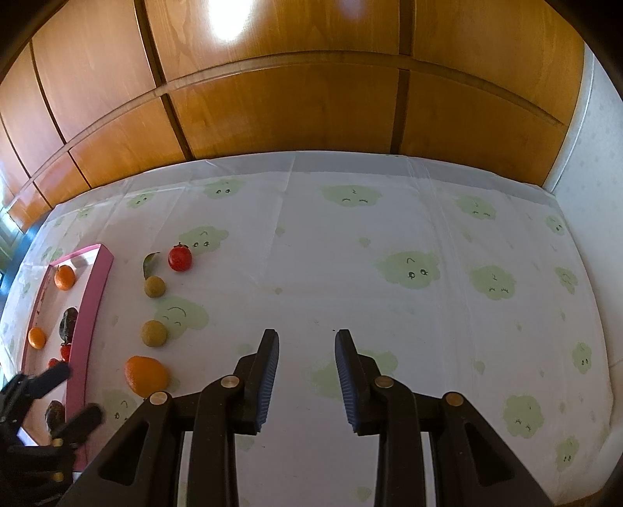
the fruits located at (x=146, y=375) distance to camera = 15cm
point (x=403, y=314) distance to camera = 20cm
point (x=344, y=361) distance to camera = 9cm
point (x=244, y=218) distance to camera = 28cm
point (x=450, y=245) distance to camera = 24cm
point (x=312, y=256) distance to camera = 24cm
